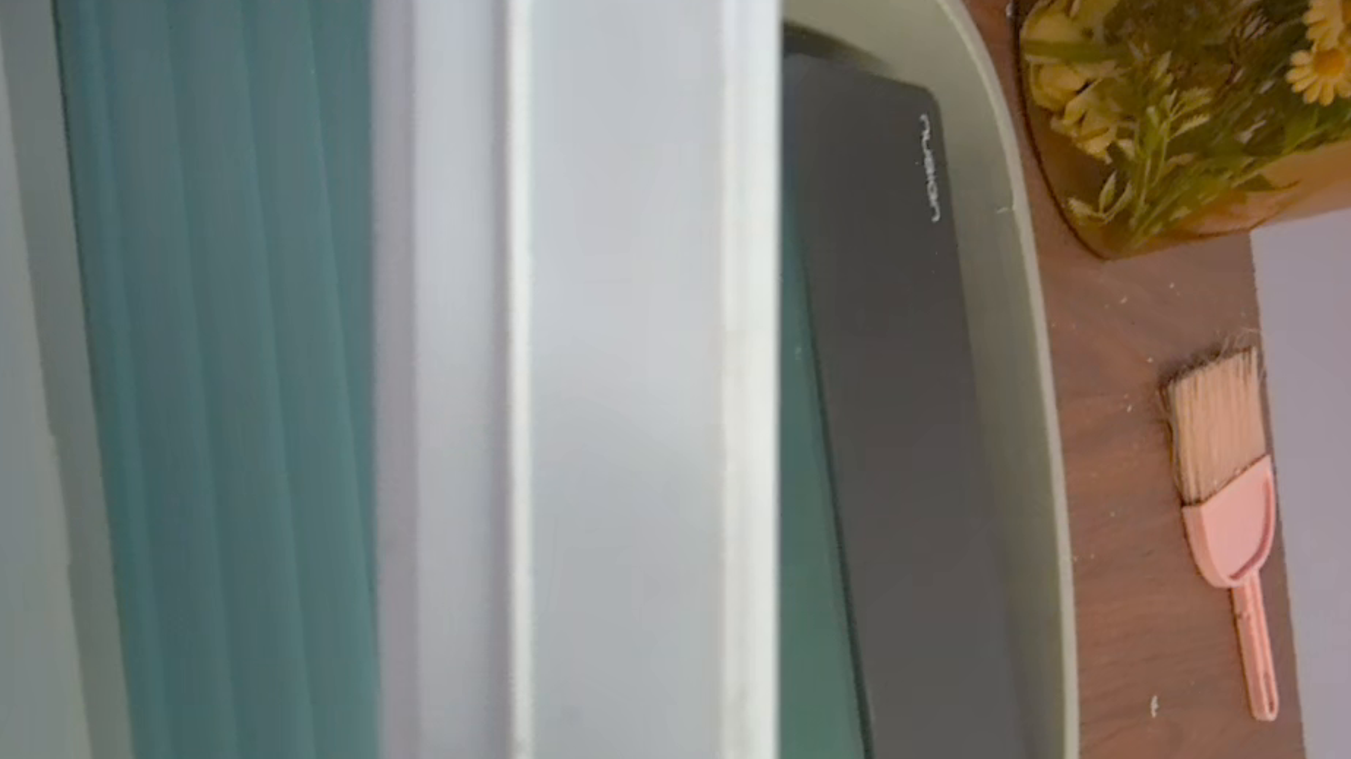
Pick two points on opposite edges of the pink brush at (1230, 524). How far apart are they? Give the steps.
True size ≈ 19.4 cm
Endpoints: (1211, 363), (1253, 716)
Size in pixels = √((1253 − 1211)² + (716 − 363)²) = 355 px
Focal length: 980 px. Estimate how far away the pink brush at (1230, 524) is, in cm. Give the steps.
Depth = focal length × true size ÷ size in pixels = 980 × 19.4 ÷ 355 = 53.6 cm
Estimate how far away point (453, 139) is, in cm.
6.7
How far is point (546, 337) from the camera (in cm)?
6.7
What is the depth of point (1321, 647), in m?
0.65
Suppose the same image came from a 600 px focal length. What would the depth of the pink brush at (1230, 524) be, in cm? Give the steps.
Depth = focal length × true size ÷ size in pixels = 600 × 19.4 ÷ 355 = 32.8 cm
